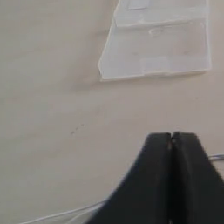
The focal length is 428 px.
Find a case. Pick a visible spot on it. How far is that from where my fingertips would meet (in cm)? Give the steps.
Where the fingertips would meet: at (177, 163), depth: about 12.0 cm
Case: at (157, 26), depth: about 48.7 cm
Forward = object depth - fingertip depth = 48.7 - 12.0 = 36.7 cm
Right of the fingertips: about -1.8 cm
Down from the fingertips: about -5.8 cm
Distance = sqrt(forward^2 + right^2 + down^2) = sqrt(36.7^2 + (-1.8)^2 + (-5.8)^2) = 37.2 cm
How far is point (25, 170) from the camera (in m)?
0.35
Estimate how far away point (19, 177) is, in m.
0.34
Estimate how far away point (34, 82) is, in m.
0.44
